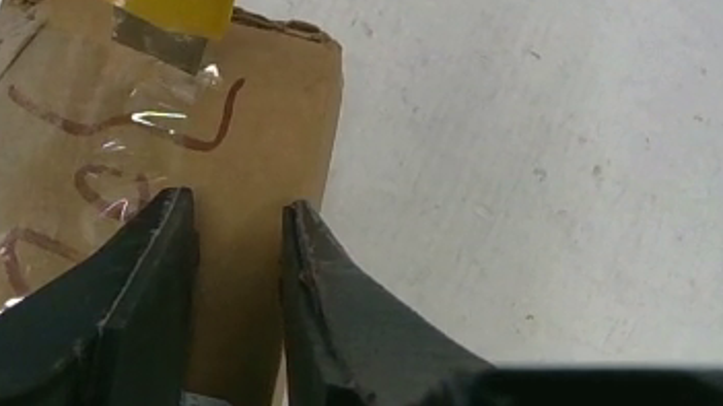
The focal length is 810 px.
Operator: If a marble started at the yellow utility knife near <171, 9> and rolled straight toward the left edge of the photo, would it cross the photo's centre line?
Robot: no
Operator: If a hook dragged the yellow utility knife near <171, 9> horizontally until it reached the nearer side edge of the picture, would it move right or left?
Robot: left
